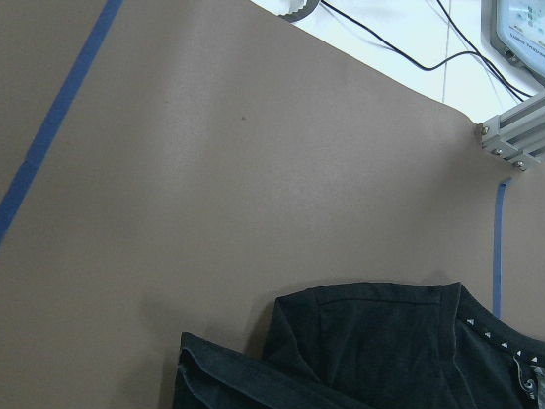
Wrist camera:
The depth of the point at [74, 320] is 27.6 centimeters.
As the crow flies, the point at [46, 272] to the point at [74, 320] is 3.3 centimeters.
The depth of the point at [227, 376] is 28.9 centimeters.
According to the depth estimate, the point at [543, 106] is 41.8 centimeters from the camera.
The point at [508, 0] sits 75.1 centimeters from the camera.
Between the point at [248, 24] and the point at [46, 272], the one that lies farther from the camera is the point at [248, 24].
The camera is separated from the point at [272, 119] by 37.9 centimeters.
